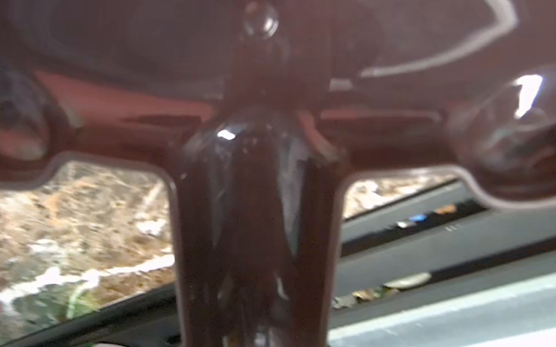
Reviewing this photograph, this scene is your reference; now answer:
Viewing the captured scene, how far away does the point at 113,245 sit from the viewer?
18.3 cm

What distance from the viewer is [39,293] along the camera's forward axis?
0.21 m

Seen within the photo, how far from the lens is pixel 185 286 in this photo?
72mm

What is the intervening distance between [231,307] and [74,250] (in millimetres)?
149

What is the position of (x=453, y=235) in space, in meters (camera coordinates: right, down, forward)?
(0.070, 0.023, 0.160)

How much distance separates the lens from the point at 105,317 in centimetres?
21.5

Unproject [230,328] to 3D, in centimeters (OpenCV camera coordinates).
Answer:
(-0.9, 2.7, 7.2)

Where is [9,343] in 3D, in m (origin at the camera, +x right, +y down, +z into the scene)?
(-0.175, 0.103, 0.243)

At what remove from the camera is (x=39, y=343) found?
0.779 ft

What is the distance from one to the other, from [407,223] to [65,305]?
18.9 cm

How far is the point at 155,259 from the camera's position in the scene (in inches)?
7.30

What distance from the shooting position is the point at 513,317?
0.592 ft

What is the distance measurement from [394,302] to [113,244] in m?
0.14

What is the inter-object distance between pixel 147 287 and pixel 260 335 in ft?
0.47

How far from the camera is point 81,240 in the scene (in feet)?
0.60

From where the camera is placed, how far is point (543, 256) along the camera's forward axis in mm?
163
